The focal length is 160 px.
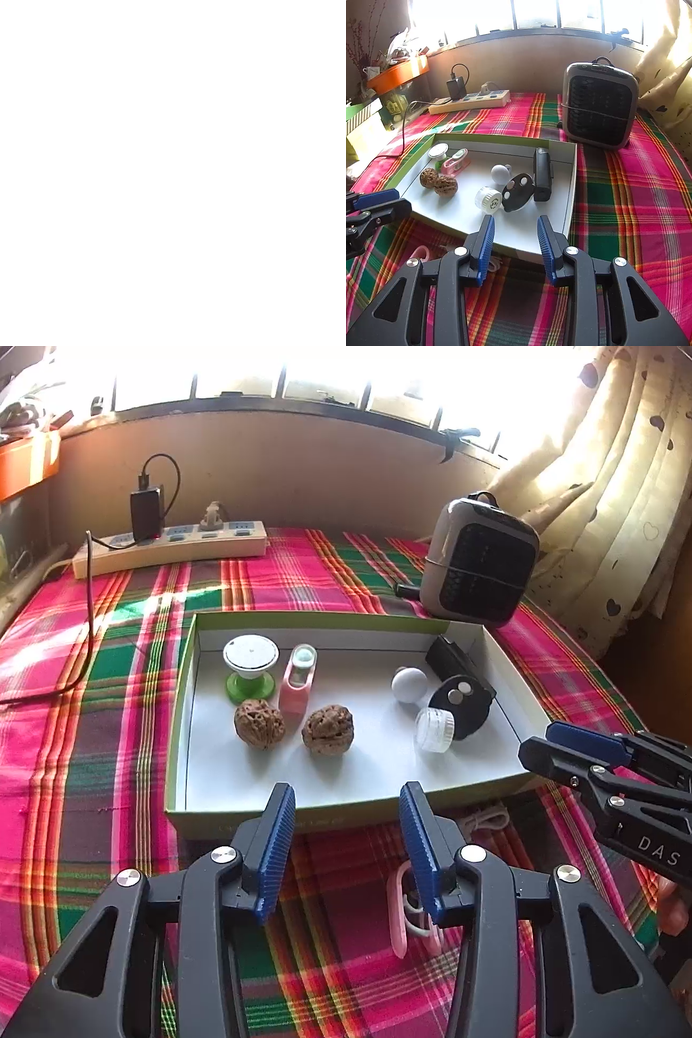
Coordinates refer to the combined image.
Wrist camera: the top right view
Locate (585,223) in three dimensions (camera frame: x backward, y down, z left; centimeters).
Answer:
(-16.3, 5.5, -7.3)

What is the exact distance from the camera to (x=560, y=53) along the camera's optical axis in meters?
0.396

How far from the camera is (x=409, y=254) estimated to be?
0.482 feet

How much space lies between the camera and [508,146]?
0.785 feet

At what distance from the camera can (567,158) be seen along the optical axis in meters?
0.222

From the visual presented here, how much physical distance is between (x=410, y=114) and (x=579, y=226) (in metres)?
0.650

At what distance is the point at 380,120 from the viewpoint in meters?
0.383

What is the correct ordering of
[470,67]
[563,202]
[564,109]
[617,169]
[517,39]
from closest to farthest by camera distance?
[563,202] → [617,169] → [564,109] → [517,39] → [470,67]

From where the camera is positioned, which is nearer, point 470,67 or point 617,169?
point 617,169

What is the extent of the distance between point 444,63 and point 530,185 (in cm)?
62.5

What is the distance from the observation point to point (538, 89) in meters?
0.497

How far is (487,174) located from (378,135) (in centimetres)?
47.1

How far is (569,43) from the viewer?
0.366 meters

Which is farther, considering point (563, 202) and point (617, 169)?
point (617, 169)

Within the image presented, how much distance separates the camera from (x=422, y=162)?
245 millimetres

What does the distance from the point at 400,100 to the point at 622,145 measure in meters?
0.671

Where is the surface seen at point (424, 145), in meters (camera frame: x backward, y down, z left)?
(-0.245, -0.048, 0.161)
